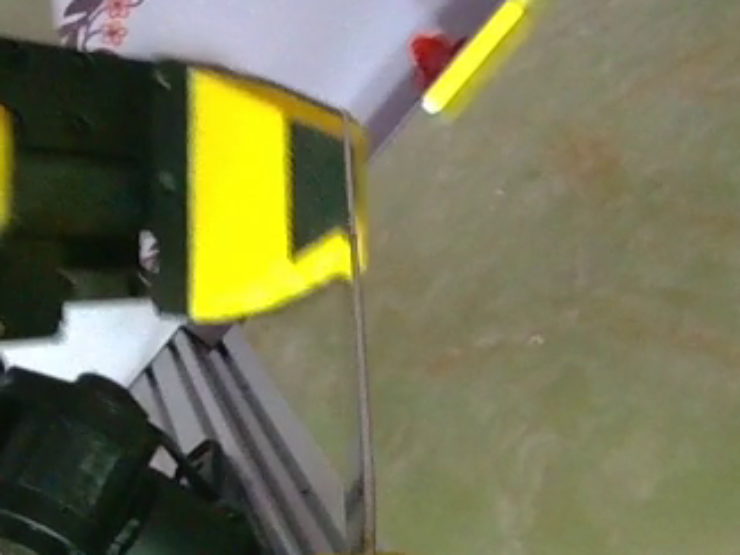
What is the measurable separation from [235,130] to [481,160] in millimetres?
379

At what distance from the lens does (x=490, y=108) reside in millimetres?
590

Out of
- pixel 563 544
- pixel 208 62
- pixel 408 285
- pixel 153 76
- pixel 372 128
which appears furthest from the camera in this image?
pixel 372 128

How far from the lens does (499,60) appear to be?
0.624 m

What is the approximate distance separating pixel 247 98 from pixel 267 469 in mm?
373

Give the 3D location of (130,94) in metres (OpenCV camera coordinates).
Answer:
(-0.058, -0.044, 0.211)

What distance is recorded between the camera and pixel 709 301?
34.7 cm

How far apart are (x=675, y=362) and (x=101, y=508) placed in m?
0.257

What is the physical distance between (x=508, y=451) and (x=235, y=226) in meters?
0.223

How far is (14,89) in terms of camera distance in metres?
0.192

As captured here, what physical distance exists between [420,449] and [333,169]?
275mm

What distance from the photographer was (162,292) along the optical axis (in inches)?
8.36

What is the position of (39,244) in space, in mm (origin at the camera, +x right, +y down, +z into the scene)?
(-74, -7, 197)

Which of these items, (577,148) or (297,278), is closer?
(297,278)

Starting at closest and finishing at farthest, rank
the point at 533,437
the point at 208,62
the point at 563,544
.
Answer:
the point at 563,544, the point at 533,437, the point at 208,62

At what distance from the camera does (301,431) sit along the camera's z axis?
51.7cm

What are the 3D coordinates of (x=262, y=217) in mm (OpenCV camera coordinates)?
(-22, -13, 183)

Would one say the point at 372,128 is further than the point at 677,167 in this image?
Yes

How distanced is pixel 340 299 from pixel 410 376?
0.425 ft

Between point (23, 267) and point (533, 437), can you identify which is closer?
point (23, 267)

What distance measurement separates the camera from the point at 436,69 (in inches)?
30.98

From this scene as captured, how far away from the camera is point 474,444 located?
39.7 cm

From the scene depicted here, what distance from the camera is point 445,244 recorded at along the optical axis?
0.523 meters
